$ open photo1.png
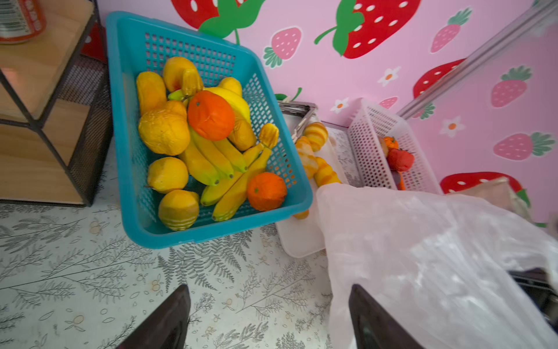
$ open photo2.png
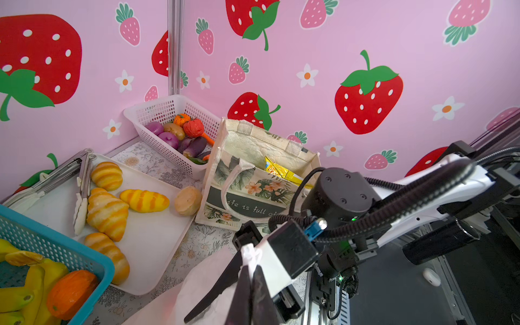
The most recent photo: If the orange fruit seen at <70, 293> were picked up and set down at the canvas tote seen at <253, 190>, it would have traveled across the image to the right.
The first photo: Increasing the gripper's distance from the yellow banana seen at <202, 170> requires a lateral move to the right.
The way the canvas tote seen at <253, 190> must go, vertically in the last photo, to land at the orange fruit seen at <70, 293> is down.
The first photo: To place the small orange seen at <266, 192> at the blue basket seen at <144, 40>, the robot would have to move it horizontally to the left in the image.
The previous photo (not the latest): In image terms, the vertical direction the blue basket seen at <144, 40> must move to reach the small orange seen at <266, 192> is down.
